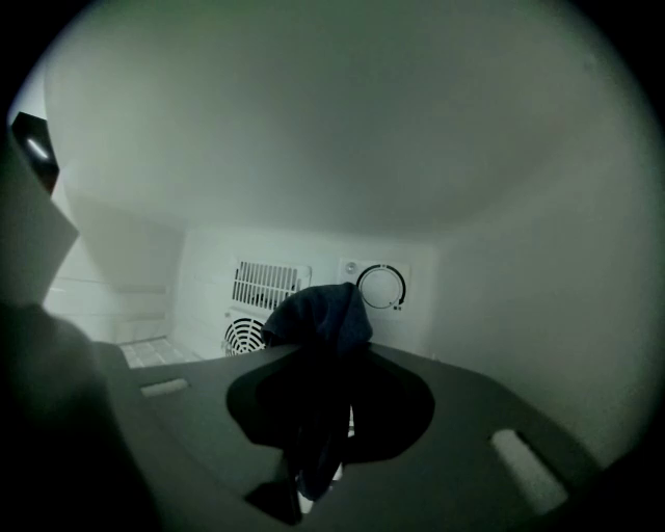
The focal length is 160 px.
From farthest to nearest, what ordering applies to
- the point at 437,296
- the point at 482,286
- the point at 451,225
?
the point at 437,296 → the point at 451,225 → the point at 482,286

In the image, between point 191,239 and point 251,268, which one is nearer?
point 251,268

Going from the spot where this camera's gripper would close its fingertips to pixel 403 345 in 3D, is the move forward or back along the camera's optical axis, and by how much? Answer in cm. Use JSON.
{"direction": "forward", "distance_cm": 2.0}

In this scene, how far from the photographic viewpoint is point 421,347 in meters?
0.122

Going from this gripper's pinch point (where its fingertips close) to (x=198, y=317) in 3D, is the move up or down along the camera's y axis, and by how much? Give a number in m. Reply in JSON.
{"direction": "down", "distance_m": 0.022}

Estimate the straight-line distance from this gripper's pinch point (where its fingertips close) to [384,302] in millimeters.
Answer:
60

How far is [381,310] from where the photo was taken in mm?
136

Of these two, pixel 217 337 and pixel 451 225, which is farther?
pixel 217 337

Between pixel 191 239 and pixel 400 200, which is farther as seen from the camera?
pixel 191 239

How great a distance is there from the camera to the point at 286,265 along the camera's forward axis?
158mm

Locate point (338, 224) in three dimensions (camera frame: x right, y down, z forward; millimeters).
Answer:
(1, -33, 131)

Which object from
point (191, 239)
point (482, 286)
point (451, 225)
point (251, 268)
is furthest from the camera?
point (191, 239)

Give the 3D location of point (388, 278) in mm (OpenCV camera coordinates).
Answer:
(46, 14, 138)

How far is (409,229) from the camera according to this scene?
118 millimetres

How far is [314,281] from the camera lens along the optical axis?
0.495ft

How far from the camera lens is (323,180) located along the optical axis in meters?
0.086

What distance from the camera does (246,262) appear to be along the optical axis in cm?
16.7

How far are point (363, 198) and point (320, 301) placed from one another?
7.5 cm

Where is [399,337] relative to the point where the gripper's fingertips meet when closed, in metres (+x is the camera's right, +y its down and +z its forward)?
(0.063, 0.014, 0.022)

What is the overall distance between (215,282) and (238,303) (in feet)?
0.160

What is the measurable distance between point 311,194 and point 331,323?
87mm

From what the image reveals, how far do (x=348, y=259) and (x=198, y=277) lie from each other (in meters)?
0.209

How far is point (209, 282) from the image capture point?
0.174 metres

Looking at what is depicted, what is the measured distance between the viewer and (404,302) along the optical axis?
5.21 inches

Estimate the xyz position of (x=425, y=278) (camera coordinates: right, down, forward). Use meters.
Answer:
(0.079, 0.014, 0.129)

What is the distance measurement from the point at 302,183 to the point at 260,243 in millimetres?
103

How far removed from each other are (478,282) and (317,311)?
104 millimetres
